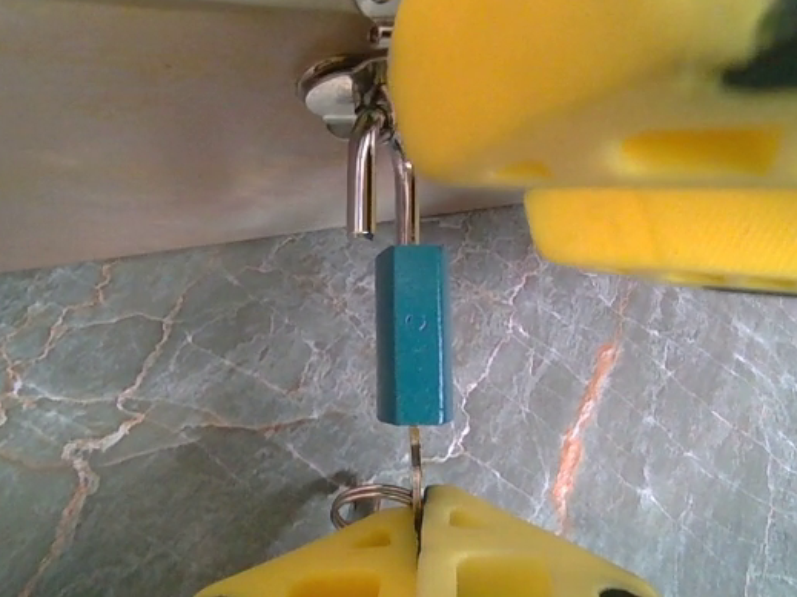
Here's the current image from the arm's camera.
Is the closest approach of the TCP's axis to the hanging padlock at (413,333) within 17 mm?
No
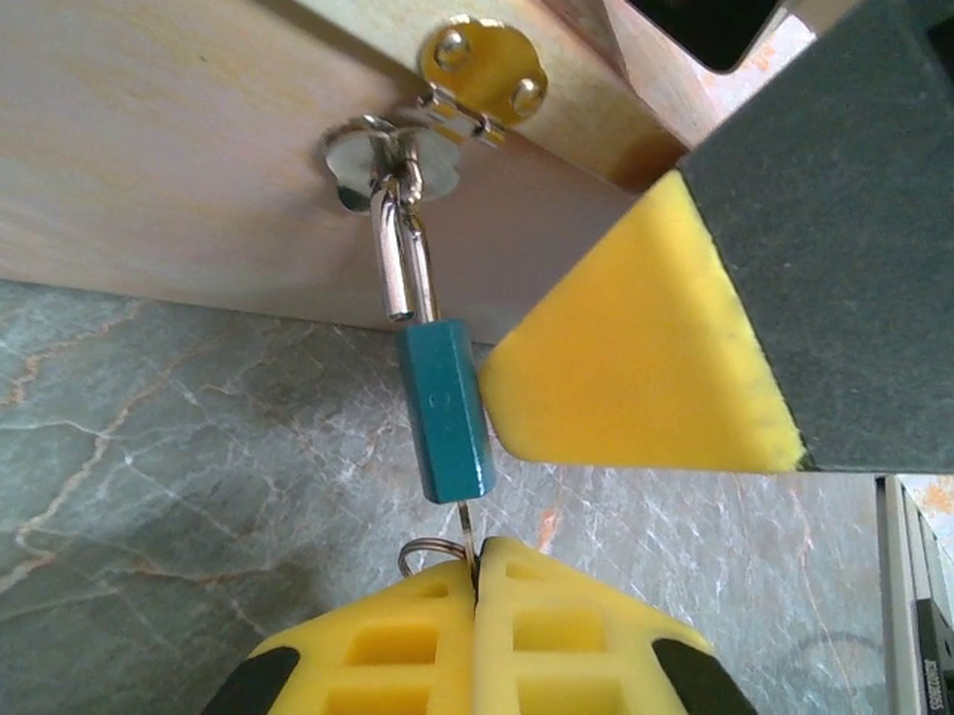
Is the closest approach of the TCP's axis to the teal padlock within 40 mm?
Yes
